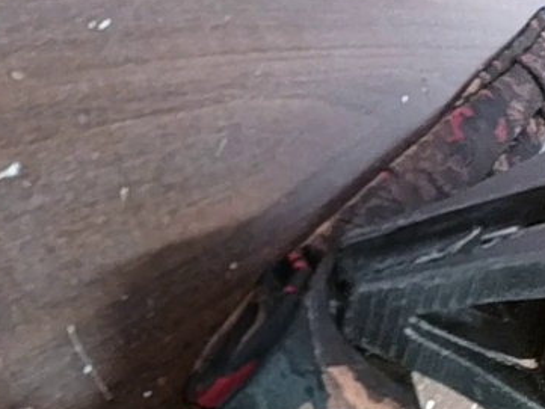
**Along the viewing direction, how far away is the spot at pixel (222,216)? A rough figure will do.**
approximately 13cm

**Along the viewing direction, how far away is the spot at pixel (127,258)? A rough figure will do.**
approximately 11cm

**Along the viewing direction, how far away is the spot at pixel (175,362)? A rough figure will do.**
approximately 11cm

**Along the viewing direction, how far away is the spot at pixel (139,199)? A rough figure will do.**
approximately 12cm

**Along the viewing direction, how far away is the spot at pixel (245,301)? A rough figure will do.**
approximately 12cm

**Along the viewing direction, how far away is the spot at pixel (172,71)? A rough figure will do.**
approximately 13cm

